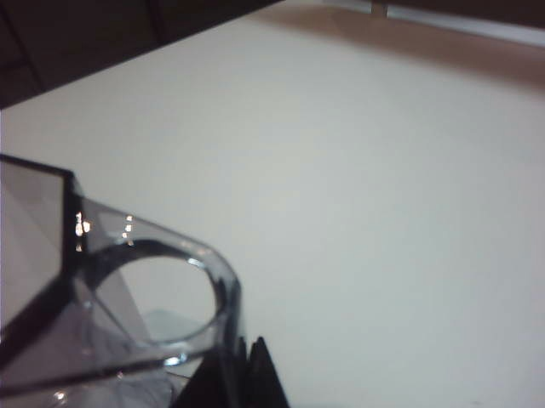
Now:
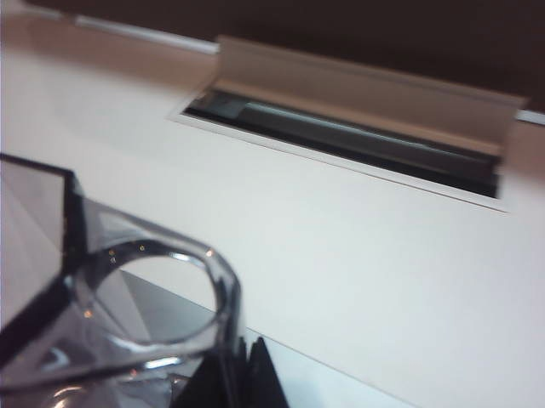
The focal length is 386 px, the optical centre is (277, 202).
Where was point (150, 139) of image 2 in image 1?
[532, 146]
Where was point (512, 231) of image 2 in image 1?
out of view
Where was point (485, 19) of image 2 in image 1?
out of view
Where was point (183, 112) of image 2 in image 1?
out of view
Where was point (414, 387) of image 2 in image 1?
out of view
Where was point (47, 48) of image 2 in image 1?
[348, 37]
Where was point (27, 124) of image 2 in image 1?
[348, 109]
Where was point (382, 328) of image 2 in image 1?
out of view
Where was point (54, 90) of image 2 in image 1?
[370, 77]
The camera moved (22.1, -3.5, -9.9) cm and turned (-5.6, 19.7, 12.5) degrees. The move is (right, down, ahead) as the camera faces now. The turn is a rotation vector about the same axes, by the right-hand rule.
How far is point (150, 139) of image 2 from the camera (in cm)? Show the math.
Same point in image 1: (532, 146)
Lens distortion: small
Without the rotation = (532, 146) rotated by (5.6, -19.7, -12.5) degrees = (357, 83)
Shift in x = 357 - 150 = 207 px
Pixels from centre = 357 - 277 = 80 px
Depth = (focal length * move right - pixels from centre * move ahead) / shift = (386 * 22.1 - 80 * (-9.9)) / 207 = (8530.6 - (-792)) / 207 = 9322.6 / 207 = 45.0 cm
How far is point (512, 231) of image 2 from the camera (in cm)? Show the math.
Same point in image 1: out of view, so can't triangulate
Depth by eye ≈ 35.5 cm
